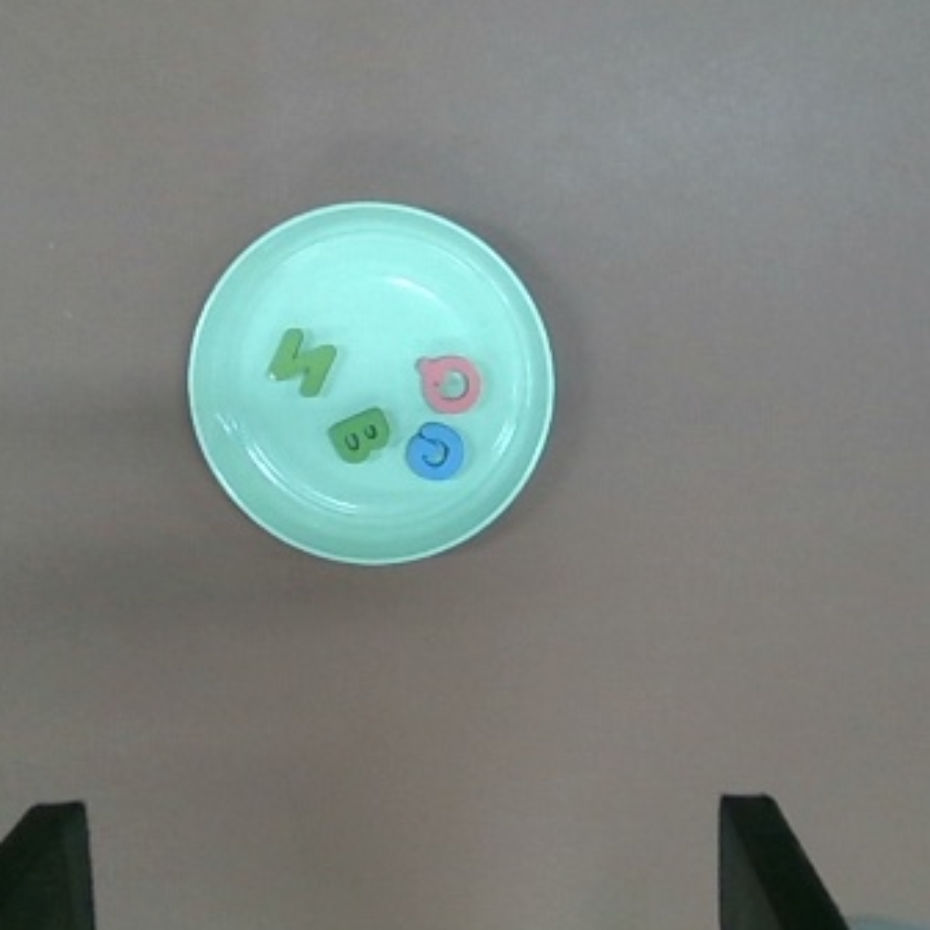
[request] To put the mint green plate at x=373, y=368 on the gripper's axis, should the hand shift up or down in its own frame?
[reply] up
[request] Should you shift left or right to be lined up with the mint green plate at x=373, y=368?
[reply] left
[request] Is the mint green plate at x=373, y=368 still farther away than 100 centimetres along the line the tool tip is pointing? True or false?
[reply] false
